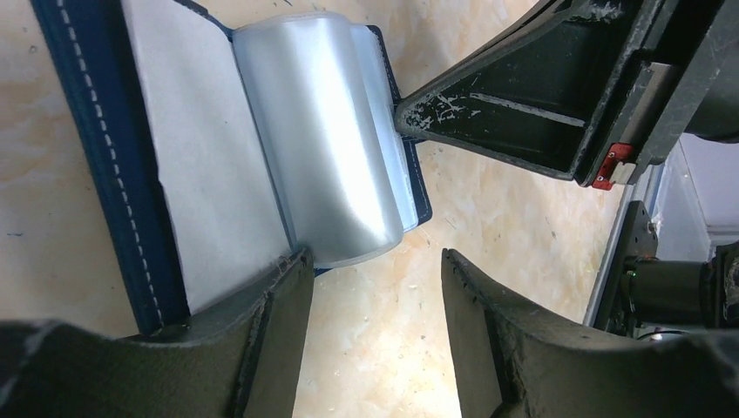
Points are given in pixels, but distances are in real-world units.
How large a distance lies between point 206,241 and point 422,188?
0.384ft

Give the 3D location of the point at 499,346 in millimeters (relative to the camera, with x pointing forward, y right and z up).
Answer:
(79, 26, -29)

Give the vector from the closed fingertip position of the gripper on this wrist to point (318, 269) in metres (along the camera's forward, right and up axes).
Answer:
(0.015, -0.025, -0.007)

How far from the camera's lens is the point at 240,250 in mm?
129

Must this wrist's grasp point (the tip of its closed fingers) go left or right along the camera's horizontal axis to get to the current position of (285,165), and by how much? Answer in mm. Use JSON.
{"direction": "left", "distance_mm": 35}

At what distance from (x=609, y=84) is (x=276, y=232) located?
0.14 meters

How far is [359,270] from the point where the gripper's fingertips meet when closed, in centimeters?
3.1

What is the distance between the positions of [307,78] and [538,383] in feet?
0.40

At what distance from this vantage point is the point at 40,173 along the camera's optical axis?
0.356 ft

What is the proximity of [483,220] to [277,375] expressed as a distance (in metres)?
0.17

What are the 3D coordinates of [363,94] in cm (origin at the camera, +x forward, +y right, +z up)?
(15.6, -0.5, 4.8)

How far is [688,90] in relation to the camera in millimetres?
125

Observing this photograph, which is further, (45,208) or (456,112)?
(456,112)

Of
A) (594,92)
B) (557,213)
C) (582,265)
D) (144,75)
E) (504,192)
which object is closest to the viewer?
(144,75)

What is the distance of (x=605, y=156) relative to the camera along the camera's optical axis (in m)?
0.14

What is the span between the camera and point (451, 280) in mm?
125

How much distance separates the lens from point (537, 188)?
0.29m

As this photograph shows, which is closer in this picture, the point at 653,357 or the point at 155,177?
the point at 653,357

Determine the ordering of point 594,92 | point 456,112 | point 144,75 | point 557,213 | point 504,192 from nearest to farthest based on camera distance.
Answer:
1. point 144,75
2. point 594,92
3. point 456,112
4. point 504,192
5. point 557,213

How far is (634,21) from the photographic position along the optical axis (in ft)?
0.41

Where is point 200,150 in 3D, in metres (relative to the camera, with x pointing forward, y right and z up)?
(0.119, -0.056, 0.019)

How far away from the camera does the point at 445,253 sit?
14.1 cm

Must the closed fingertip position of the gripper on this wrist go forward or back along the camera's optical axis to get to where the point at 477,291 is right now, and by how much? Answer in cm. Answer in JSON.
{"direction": "back", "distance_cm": 5.0}

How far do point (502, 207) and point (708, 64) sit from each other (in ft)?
0.47

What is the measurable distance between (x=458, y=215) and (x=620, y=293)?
229 mm

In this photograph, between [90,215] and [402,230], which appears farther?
[402,230]

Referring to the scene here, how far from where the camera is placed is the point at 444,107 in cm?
16.5
